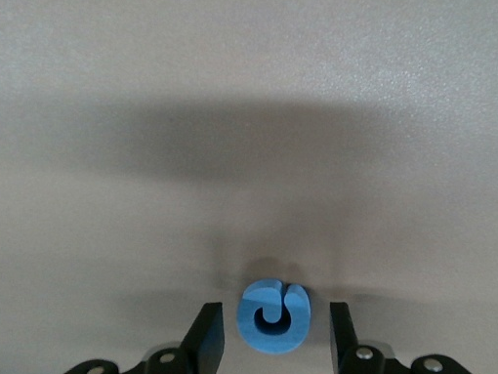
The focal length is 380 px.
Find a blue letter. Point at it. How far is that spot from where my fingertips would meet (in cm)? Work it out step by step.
Where the fingertips would meet: pixel (275, 323), depth ≈ 16.4 cm
Blue letter: pixel (272, 315), depth ≈ 15.8 cm
Ahead = object depth - fingertip depth = 15.8 - 16.4 = -0.6 cm
Right of the fingertips ≈ 0.0 cm
Down from the fingertips ≈ -0.5 cm
Total distance = √(ahead² + right² + down²) = √((-0.6)² + 0.0² + (-0.5)²) = 0.8 cm
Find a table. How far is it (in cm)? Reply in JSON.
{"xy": [298, 97], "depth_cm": 14.6}
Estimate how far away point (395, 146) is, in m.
0.15
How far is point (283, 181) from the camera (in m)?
0.15
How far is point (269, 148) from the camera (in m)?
0.15
